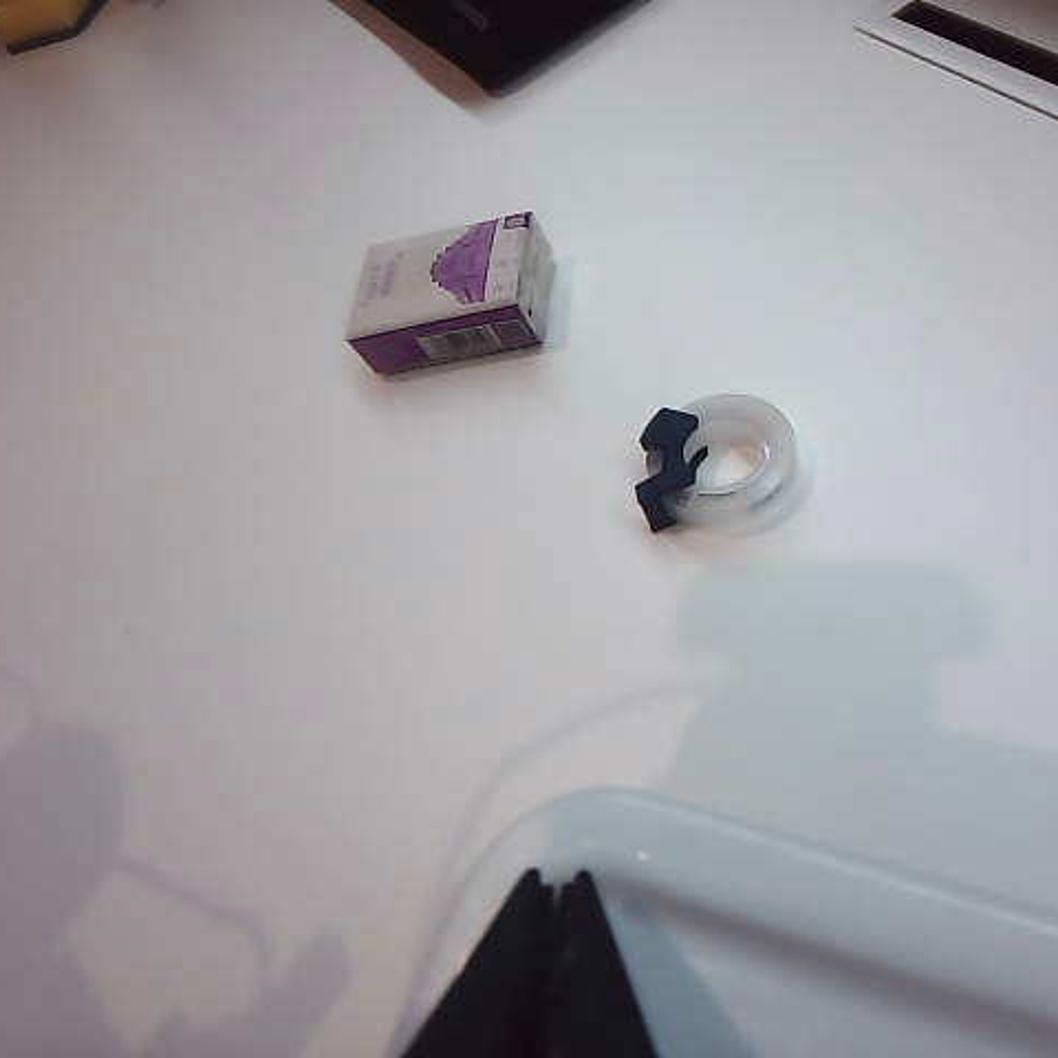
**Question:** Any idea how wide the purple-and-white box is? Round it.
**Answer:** 2 inches.

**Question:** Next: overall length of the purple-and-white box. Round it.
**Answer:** 3 inches.

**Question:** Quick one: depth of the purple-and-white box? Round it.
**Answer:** 15 inches.

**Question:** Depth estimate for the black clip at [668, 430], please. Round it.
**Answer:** 13 inches.

